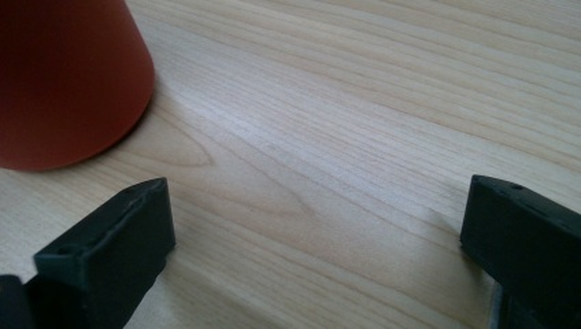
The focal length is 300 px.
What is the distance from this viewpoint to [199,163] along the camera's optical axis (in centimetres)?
10.9

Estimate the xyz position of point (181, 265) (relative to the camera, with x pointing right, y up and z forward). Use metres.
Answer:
(-0.034, -0.032, 0.093)

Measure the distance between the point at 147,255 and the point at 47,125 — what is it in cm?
5.6

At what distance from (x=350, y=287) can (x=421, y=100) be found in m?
0.080

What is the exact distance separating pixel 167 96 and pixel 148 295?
0.076m

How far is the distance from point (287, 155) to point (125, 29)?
0.070m

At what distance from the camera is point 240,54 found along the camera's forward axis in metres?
0.134

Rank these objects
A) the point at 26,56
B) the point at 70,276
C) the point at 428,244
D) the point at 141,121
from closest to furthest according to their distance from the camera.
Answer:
the point at 70,276 → the point at 26,56 → the point at 428,244 → the point at 141,121

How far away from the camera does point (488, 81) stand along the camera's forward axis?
0.417 feet

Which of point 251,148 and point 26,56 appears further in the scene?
point 251,148

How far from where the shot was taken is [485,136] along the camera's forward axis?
0.115m

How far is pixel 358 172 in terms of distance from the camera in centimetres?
10.8

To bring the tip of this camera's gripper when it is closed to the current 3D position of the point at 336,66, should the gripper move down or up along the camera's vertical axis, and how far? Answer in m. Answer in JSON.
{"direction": "up", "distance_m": 0.049}

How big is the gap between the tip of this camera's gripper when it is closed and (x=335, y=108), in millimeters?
31

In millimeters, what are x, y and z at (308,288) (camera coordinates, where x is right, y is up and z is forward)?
(6, -38, 90)

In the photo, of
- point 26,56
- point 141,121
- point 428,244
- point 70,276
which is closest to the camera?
point 70,276

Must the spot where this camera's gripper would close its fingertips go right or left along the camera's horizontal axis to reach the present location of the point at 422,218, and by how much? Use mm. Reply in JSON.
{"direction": "right", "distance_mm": 36}

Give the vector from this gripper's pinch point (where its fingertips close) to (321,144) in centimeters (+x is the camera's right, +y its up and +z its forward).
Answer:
(0.3, 1.4, 0.1)

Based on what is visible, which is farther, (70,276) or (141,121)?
(141,121)

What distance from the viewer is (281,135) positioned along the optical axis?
0.115m

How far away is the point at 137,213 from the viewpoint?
0.065 m

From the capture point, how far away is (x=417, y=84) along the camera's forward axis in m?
0.126

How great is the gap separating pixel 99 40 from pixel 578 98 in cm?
18.1

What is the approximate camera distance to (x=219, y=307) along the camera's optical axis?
8.8cm

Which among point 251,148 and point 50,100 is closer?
point 50,100

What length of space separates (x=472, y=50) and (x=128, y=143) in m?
0.154

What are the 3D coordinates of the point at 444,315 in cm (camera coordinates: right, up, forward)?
(4.5, -4.5, 8.7)
